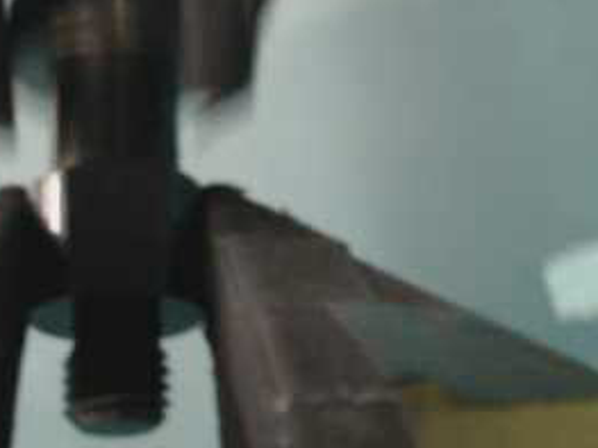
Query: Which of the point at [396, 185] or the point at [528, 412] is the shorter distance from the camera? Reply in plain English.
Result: The nearer to the camera, of the point at [396, 185] and the point at [528, 412], is the point at [528, 412].
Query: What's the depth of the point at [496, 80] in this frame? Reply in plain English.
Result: Measured from the camera, the point at [496, 80] is 25.5 cm away.
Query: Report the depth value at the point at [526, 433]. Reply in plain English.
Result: From where the picture was taken, the point at [526, 433] is about 9.1 cm away.
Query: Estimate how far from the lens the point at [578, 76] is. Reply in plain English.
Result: The distance from the camera to the point at [578, 76] is 24.9 cm.
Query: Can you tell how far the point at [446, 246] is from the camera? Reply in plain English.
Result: Looking through the camera, the point at [446, 246] is about 24.0 cm away.
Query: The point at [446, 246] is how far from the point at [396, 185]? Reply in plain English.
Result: The distance of the point at [396, 185] from the point at [446, 246] is about 1.7 cm.
